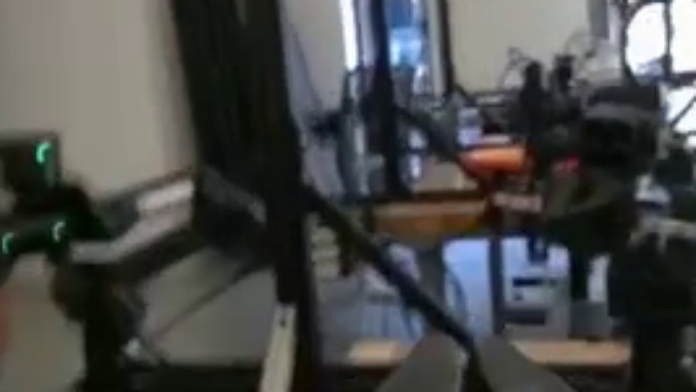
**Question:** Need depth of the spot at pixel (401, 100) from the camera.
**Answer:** Approx. 218.4cm

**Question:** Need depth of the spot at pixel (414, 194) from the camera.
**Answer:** Approx. 213.6cm

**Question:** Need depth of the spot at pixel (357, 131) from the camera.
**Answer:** Approx. 260.0cm

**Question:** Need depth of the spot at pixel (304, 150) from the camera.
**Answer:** Approx. 88.7cm

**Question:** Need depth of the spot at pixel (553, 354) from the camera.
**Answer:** Approx. 92.9cm

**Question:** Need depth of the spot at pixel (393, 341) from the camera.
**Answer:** Approx. 106.3cm

